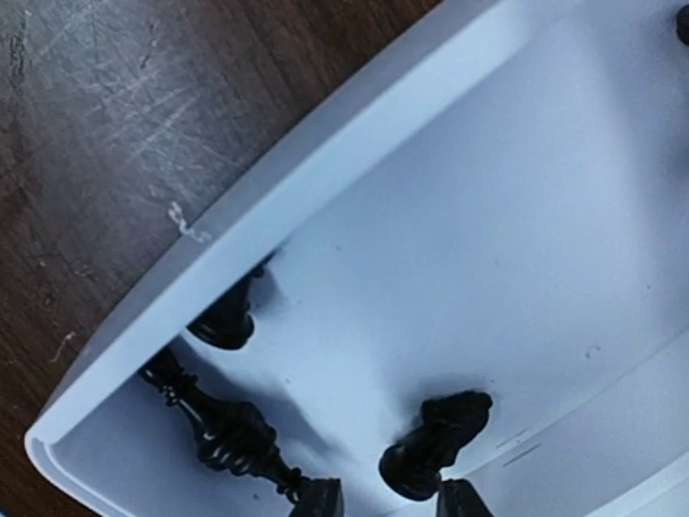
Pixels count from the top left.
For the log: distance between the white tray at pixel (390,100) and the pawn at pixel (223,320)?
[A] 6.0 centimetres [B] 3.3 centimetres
[A]
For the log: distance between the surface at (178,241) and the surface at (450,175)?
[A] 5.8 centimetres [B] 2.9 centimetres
[A]
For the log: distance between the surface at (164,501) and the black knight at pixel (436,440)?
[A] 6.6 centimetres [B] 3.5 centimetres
[A]
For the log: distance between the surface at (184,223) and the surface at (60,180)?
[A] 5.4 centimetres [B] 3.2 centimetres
[B]
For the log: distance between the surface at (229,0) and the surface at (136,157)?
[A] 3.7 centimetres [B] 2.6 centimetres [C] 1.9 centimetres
[A]
